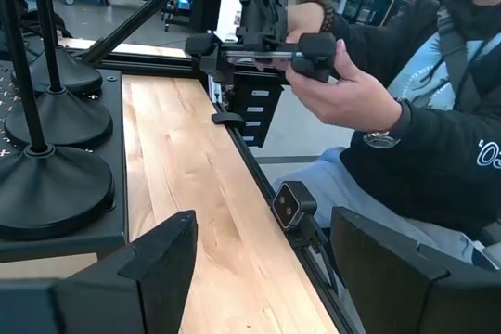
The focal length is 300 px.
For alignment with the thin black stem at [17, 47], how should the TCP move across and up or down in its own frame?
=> 10.8 centimetres left; 6.1 centimetres up.
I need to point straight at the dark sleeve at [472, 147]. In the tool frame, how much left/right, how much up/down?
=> 27.9 centimetres right; 4.5 centimetres down.
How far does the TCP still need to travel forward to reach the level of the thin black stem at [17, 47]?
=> 4.4 centimetres.
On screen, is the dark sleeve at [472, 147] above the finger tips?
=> Yes.
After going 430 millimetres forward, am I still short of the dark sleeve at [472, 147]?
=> No.
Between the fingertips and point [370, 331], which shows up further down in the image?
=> Point [370, 331].
